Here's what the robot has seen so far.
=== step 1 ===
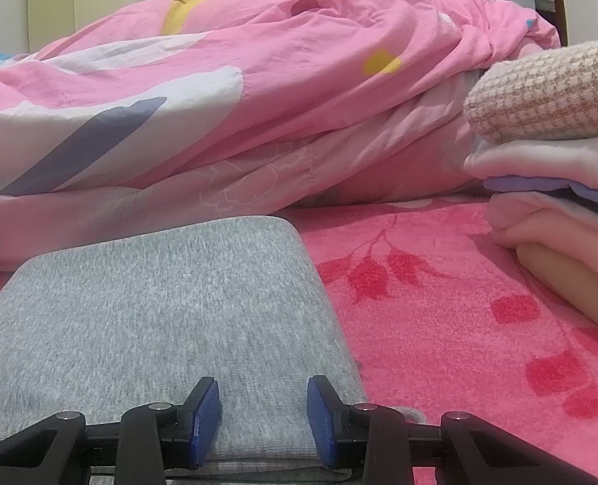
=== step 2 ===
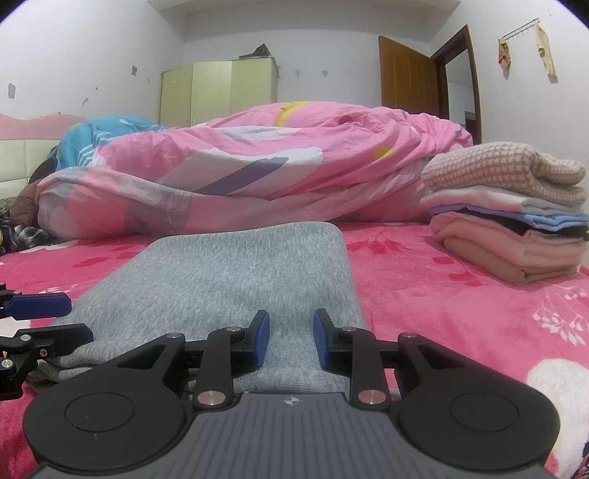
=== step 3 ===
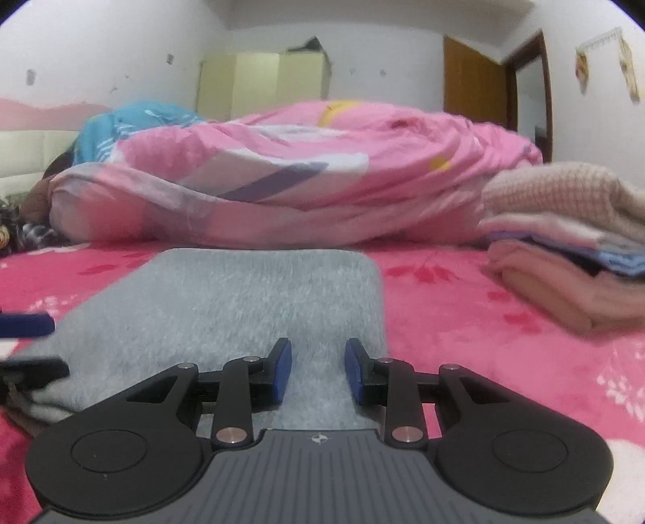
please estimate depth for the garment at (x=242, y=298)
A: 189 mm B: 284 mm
A
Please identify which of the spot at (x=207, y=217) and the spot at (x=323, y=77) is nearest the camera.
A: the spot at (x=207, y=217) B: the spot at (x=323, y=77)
A
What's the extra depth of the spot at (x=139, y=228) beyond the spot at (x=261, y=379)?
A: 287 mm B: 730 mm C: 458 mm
C
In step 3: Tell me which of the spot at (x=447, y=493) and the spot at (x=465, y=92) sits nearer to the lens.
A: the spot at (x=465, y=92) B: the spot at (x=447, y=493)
B
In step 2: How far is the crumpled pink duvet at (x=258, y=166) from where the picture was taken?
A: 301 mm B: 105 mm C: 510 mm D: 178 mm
C
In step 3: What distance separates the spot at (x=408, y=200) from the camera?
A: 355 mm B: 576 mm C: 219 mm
B
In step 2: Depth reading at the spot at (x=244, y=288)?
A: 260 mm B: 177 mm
B
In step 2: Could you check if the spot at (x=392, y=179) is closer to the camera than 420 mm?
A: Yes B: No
B
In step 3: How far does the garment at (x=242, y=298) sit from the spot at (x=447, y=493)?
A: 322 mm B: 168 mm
B
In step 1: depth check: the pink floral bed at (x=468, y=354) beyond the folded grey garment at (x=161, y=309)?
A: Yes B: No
A
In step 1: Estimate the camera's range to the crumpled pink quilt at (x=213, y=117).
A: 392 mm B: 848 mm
A
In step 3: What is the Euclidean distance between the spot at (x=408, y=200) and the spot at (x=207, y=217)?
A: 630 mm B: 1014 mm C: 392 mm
C
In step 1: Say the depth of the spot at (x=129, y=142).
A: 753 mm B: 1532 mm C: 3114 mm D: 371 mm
D
